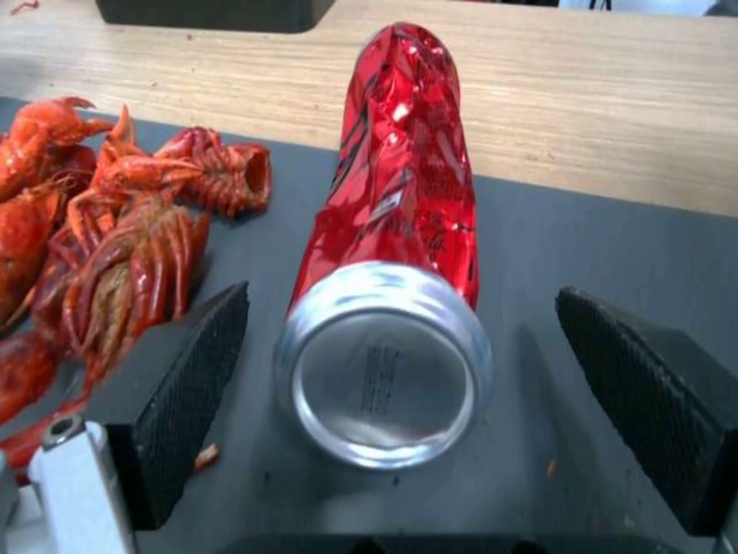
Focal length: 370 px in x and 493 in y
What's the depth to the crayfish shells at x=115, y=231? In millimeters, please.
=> That's 137 millimeters.
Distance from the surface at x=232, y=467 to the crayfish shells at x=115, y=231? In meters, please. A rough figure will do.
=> I get 0.08 meters.
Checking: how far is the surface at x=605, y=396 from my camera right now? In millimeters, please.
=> Depth: 99 millimeters.
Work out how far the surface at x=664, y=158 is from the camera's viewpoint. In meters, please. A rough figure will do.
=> Approximately 0.21 meters.
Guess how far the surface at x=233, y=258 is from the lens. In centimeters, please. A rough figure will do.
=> About 18 centimeters from the camera.
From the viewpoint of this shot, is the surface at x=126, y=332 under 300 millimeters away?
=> Yes
